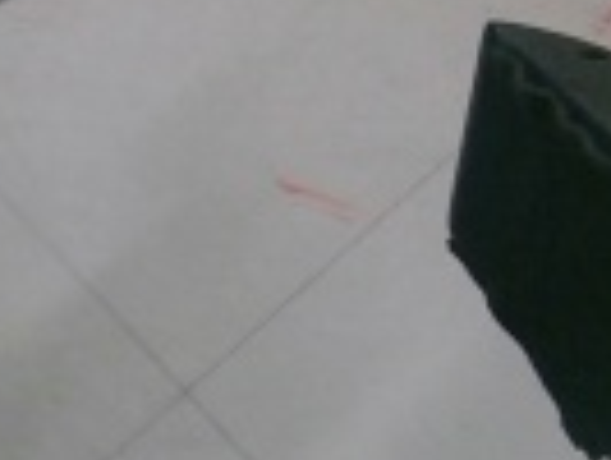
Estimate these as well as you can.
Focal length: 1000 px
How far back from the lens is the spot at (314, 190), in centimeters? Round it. About 17 cm.
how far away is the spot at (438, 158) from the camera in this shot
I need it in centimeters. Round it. Around 18 cm.
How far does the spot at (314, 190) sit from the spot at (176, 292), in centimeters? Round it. Around 3 cm, point to point.
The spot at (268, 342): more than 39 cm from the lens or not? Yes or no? No
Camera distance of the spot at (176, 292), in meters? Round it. Somewhere near 0.16 m.
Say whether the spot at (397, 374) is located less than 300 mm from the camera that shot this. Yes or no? Yes
